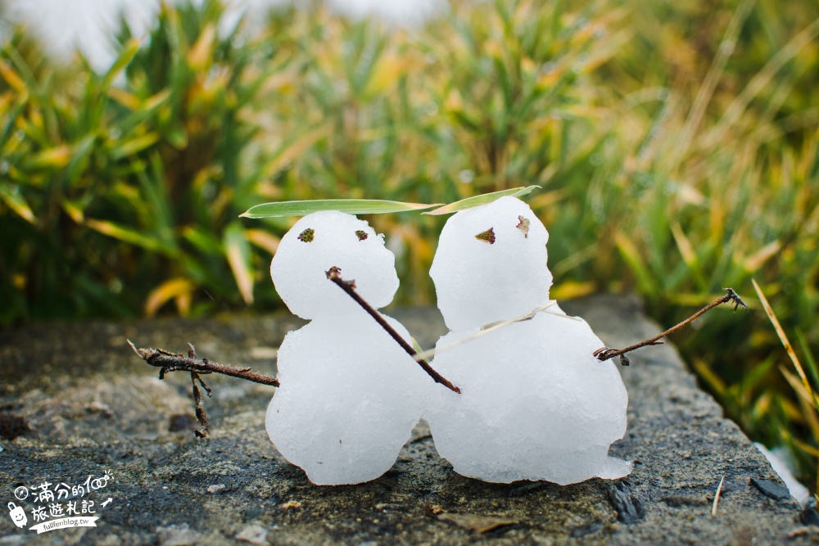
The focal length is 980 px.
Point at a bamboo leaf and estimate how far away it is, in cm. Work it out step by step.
Location: (331, 205)
Edge pixels: (239, 215), (436, 205)
Apparent span = sqrt((436 - 239)**2 + (215 - 205)**2) = 197 px
True span ~ 7.7 cm
Distance = focal length * true span / apparent span = 980 * 7.7 / 197 = 38.3 cm
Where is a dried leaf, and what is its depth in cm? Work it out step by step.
Location: (477, 521)
Edge pixels: (438, 518), (515, 524)
Apparent span = sqrt((515 - 438)**2 + (524 - 518)**2) = 77 px
True span ~ 2.8 cm
Distance = focal length * true span / apparent span = 980 * 2.8 / 77 = 35.6 cm
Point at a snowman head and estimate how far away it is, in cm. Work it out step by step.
Location: (491, 264)
Edge pixels: (452, 328), (527, 205)
Apparent span = sqrt((527 - 452)**2 + (328 - 205)**2) = 144 px
True span ~ 5.4 cm
Distance = focal length * true span / apparent span = 980 * 5.4 / 144 = 36.8 cm
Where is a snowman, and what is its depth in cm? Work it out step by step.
Location: (518, 361)
Edge pixels: (472, 209), (555, 481)
Apparent span = sqrt((555 - 472)**2 + (481 - 209)**2) = 284 px
True span ~ 10.7 cm
Distance = focal length * true span / apparent span = 980 * 10.7 / 284 = 36.9 cm
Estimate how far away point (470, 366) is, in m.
0.37
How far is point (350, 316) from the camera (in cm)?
38.1
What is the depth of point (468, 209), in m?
0.38
